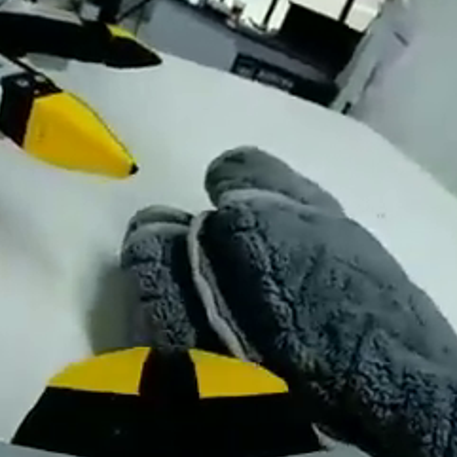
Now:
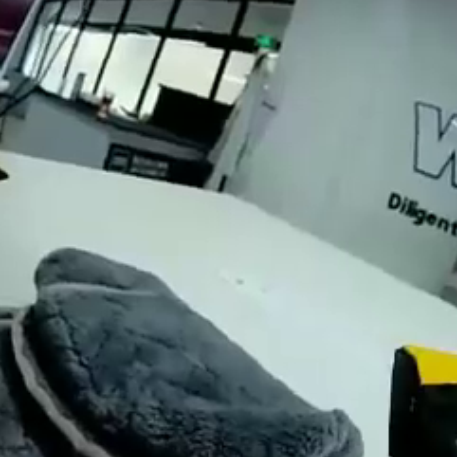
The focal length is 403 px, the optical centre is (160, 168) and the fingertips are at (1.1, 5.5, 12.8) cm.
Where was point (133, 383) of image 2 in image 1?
[345, 330]
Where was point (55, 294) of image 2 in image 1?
[249, 202]
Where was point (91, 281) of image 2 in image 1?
[279, 191]
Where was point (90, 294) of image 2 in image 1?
[286, 208]
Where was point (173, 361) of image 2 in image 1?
[386, 305]
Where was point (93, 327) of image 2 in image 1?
[296, 250]
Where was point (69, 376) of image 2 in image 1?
[267, 311]
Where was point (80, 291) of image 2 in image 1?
[277, 201]
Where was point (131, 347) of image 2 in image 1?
[341, 283]
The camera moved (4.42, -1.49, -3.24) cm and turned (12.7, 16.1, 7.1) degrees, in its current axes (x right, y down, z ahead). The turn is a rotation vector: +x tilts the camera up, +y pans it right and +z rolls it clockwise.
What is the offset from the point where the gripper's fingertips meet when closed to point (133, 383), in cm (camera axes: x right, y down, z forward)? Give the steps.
Match in image 1: (345, 330)
Lens distortion: too large to triangulate
Depth by eye ≈ 13.6 cm
Right of the camera ≈ -1.0 cm
Down from the camera ≈ 8.1 cm
From the fingertips = (right, down, depth) - fingertips = (-1.0, 8.1, 13.6) - (1.1, 5.5, 12.8) = (-2.1, 2.6, 0.8) cm
Would closing now pinch that exact spot? no
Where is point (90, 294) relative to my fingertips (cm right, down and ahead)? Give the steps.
Match in image 1: (286, 208)
Lens distortion: too large to triangulate
Depth by eye ≈ 18.7 cm
Right of the camera ≈ -3.4 cm
Down from the camera ≈ 6.2 cm
From the fingertips = (right, down, depth) - fingertips = (-3.4, 6.2, 18.7) - (1.1, 5.5, 12.8) = (-4.5, 0.7, 5.9) cm
Would closing now pinch that exact spot? no
